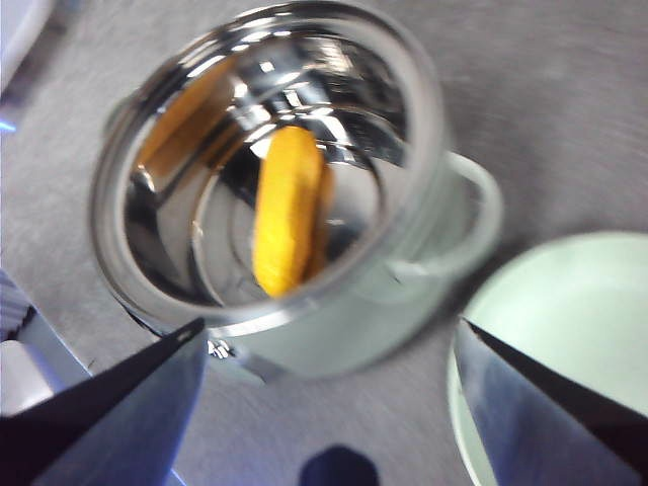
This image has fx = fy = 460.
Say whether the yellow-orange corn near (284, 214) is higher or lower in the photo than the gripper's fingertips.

The yellow-orange corn near (284, 214) is higher in the photo.

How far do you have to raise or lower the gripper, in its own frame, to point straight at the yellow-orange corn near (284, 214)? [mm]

The gripper's vertical error to the yellow-orange corn near (284, 214), expressed in its own frame, is 24 mm down.

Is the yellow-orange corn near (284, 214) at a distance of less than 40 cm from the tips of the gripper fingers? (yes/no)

yes

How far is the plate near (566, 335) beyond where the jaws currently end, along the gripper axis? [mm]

139 mm or so.

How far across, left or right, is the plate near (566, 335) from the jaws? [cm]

15.2 cm right to line up with the plate near (566, 335).

